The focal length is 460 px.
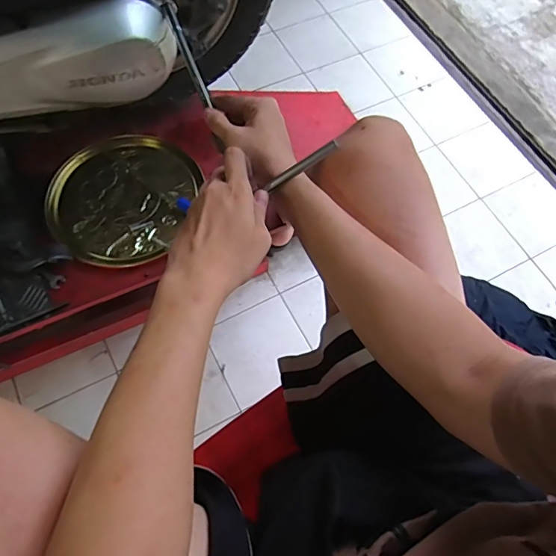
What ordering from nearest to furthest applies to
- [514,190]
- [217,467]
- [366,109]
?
1. [217,467]
2. [514,190]
3. [366,109]

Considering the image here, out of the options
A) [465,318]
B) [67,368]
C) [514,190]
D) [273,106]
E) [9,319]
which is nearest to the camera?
[465,318]

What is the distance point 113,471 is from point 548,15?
2002 millimetres

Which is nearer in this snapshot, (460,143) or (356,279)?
(356,279)

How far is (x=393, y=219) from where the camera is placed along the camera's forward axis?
1.433 ft

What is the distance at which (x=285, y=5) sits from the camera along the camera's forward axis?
1479 millimetres

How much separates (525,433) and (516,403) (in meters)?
0.019

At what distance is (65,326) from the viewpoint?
1036 millimetres

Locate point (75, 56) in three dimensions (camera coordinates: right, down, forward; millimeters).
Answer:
(-231, -253, 526)

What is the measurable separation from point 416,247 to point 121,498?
0.316 meters

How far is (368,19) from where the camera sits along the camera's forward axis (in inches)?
58.18

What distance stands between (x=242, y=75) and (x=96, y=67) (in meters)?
0.917

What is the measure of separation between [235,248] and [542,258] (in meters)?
1.016

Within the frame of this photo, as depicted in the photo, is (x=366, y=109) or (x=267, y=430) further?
(x=366, y=109)

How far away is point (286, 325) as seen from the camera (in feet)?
3.366

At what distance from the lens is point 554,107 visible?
4.675ft

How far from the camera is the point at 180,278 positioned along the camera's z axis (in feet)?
1.166

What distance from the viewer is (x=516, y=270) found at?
43.39 inches

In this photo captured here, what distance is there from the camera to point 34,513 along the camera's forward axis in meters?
0.277

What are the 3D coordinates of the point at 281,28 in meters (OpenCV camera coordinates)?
(0.011, -0.791, 1.460)

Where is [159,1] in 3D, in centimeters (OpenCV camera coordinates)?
(-14.8, -34.5, 57.6)

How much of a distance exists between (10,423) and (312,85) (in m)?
1.299

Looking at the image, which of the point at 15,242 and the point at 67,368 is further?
the point at 67,368
